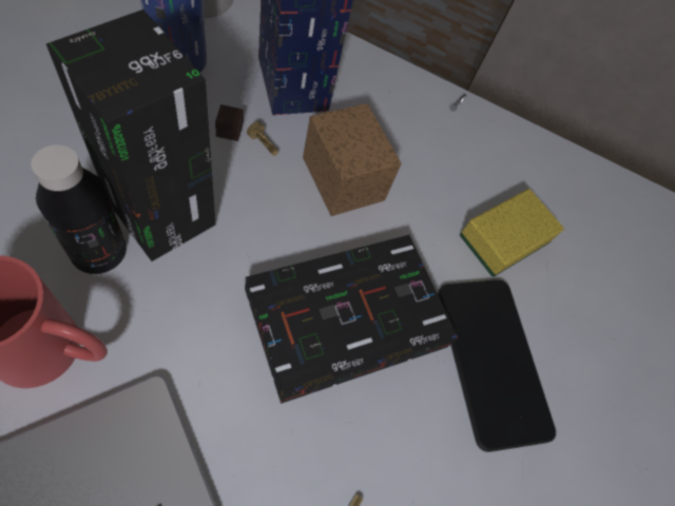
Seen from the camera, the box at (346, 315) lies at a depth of 46.1 cm.
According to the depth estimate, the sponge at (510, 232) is 52.9 cm from the camera.
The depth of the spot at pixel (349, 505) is 41.7 cm.
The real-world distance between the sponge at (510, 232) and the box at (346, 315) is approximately 19.3 cm.
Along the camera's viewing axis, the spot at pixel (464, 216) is 56.8 cm out.
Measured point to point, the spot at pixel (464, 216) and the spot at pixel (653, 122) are 116.2 cm apart.
